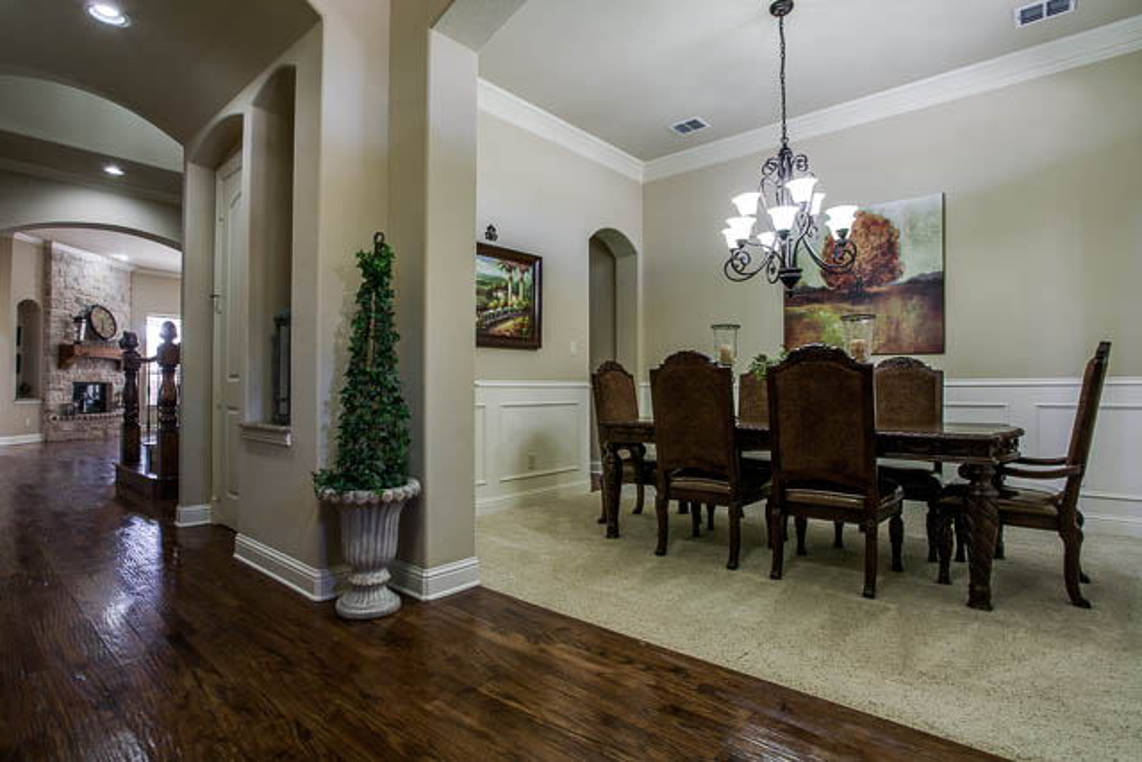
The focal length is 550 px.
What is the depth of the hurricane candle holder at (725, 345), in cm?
387.9
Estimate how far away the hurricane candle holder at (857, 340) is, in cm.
312.5
